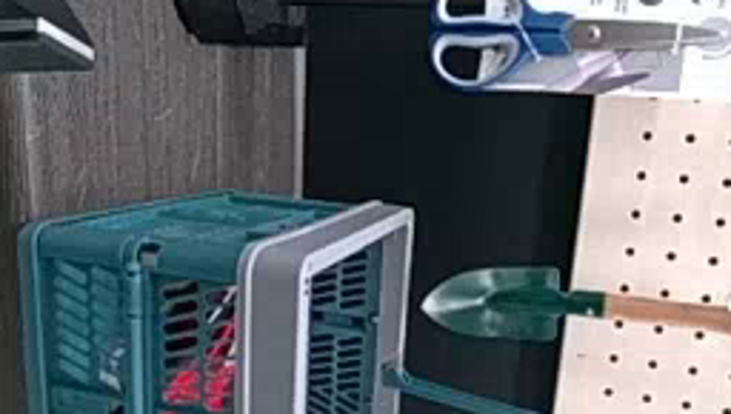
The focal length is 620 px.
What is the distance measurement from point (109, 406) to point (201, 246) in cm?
11.4

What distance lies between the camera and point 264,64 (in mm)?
543

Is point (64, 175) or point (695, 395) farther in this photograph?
point (695, 395)

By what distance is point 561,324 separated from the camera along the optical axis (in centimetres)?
50.8

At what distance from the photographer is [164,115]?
425 mm

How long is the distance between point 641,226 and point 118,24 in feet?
1.27

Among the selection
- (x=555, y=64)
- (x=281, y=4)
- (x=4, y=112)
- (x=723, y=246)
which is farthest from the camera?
(x=281, y=4)

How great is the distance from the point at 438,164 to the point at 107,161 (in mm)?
282

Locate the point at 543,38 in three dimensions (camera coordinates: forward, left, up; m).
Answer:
(0.387, -0.110, 0.103)

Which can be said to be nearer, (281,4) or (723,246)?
(723,246)

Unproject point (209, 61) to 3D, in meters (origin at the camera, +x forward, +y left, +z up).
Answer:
(0.470, 0.115, 0.108)

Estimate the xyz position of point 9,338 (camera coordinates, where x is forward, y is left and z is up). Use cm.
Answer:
(34.4, 20.0, -7.4)

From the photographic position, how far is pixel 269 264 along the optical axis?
269mm

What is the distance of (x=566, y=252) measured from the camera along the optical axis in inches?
20.17

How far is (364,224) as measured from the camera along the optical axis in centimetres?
35.3

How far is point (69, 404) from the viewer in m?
0.34

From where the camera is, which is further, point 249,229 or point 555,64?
point 555,64

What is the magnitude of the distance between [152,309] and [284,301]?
0.273 ft

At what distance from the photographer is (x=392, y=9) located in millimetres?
556

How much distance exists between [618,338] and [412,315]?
0.612 ft

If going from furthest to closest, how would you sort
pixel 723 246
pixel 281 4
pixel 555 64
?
pixel 281 4
pixel 723 246
pixel 555 64

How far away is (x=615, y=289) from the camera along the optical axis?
47.8 centimetres

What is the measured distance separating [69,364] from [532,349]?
38.1 centimetres
